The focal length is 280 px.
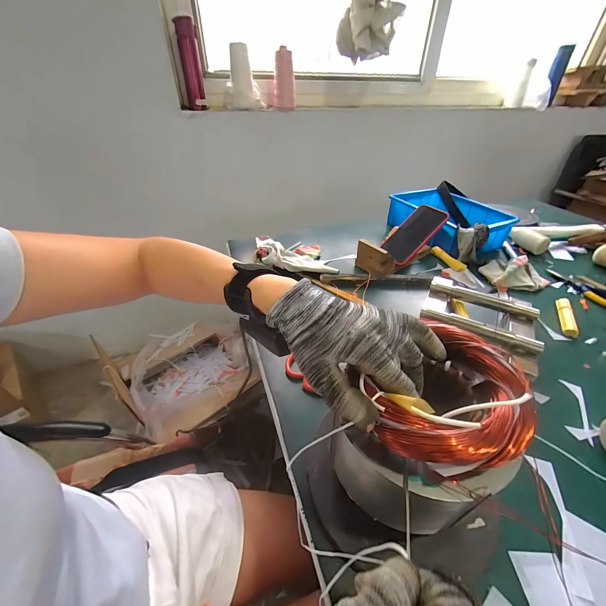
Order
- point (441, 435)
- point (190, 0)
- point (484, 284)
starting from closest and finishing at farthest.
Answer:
point (441, 435) < point (484, 284) < point (190, 0)

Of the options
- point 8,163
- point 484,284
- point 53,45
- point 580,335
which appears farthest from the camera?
point 8,163

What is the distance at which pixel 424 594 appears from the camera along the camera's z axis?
0.14 metres

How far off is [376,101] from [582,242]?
32.69 inches

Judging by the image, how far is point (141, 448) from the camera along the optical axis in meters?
0.56

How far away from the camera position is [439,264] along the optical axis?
0.68m

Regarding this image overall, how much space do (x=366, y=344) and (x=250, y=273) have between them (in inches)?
4.80

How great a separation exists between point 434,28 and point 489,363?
4.728ft

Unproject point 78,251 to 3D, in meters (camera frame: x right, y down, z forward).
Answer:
(-0.219, -0.051, 0.273)

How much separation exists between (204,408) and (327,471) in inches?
22.72

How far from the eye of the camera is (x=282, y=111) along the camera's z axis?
942 millimetres

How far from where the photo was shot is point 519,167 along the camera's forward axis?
1.50 m

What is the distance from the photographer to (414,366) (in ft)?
0.75

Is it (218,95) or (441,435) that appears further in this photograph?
(218,95)

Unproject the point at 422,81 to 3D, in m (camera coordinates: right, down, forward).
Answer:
(0.478, -0.888, 1.119)

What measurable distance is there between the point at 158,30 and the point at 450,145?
1.27 meters

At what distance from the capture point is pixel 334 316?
0.22 m

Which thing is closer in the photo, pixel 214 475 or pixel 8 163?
pixel 214 475

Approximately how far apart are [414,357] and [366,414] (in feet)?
0.22

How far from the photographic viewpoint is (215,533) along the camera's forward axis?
40.8 cm

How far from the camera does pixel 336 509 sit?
0.951 feet

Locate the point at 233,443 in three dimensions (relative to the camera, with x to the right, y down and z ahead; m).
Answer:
(-0.253, 0.512, 1.016)
